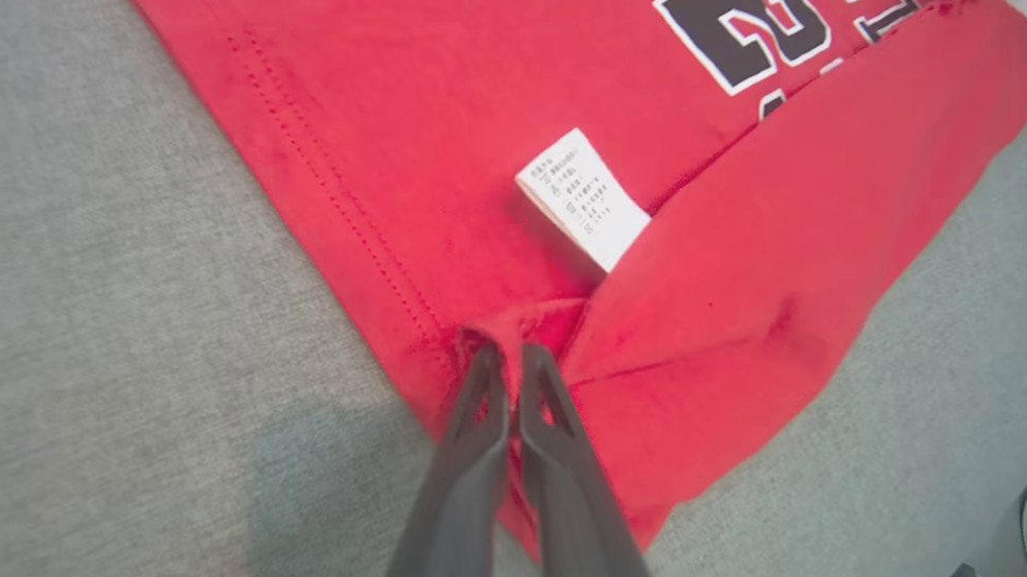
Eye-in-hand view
Operator: Compute the real length of the label near (583, 197).
Robot: About 3.3cm
Operator: The label near (583, 197) is how far from the camera?
Robot: About 13.1cm
